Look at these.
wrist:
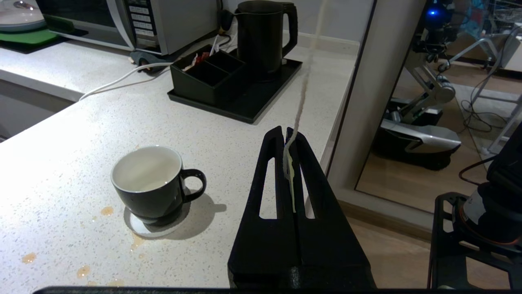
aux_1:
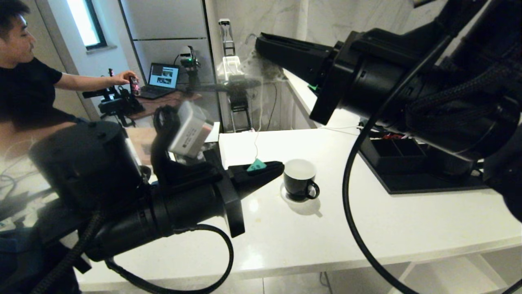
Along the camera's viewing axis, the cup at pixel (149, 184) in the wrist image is 34.9 centimetres out.
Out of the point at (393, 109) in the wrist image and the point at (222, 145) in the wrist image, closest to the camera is the point at (222, 145) in the wrist image.
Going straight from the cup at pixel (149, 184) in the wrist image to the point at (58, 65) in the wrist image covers 70.5 centimetres.
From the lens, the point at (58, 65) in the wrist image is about 78.6 centimetres away.
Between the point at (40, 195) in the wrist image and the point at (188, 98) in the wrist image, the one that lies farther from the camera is the point at (188, 98) in the wrist image.
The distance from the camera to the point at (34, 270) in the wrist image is 34.2 centimetres.
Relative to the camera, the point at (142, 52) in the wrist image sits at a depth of 73.9 centimetres.
